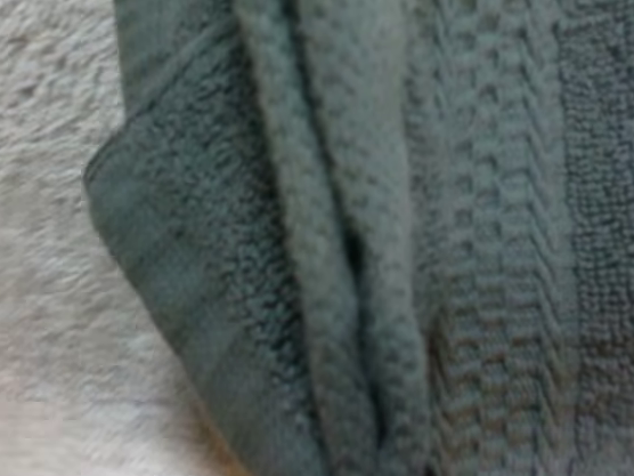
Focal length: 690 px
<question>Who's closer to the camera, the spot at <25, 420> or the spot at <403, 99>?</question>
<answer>The spot at <403, 99></answer>
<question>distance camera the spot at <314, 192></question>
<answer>0.104 m</answer>
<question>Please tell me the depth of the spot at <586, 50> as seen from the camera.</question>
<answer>0.121 m</answer>
